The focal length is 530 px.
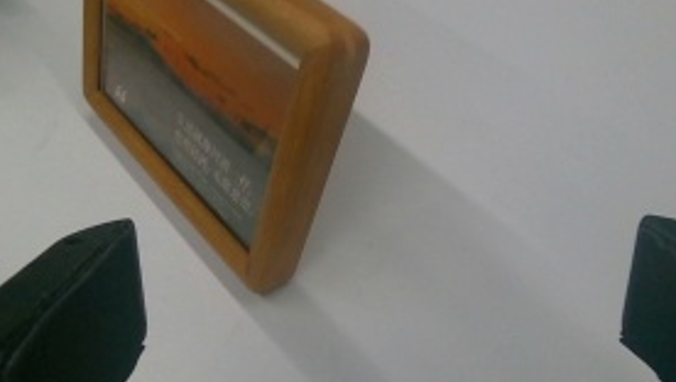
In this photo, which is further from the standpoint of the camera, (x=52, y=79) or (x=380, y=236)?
(x=52, y=79)

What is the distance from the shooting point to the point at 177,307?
9.33 inches

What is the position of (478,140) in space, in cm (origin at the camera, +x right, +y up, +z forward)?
(7.6, 2.7, 28.9)

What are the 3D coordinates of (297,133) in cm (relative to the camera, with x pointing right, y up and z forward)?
(-1.4, 2.0, 18.9)

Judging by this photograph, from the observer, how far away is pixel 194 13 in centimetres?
21.5

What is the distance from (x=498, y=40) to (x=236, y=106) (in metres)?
0.198

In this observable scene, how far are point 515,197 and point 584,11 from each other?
164 millimetres

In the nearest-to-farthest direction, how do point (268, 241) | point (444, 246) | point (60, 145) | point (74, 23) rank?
point (268, 241) → point (444, 246) → point (60, 145) → point (74, 23)

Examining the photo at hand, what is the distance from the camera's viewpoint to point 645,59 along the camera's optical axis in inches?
12.71

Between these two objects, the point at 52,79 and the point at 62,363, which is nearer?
the point at 62,363

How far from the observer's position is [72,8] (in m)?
0.365

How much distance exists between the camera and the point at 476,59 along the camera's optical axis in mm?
326

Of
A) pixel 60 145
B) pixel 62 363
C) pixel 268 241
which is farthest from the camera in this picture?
pixel 60 145

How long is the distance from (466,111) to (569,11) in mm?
120

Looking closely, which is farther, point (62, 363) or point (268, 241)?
point (268, 241)

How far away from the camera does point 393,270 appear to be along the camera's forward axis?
24.5cm

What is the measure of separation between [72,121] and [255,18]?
6.63 inches

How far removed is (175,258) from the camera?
0.824 feet

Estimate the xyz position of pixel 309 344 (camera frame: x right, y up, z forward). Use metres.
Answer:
(-0.012, -0.065, 0.226)

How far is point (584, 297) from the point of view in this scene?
0.775ft

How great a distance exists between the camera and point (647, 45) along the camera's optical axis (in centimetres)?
33.0
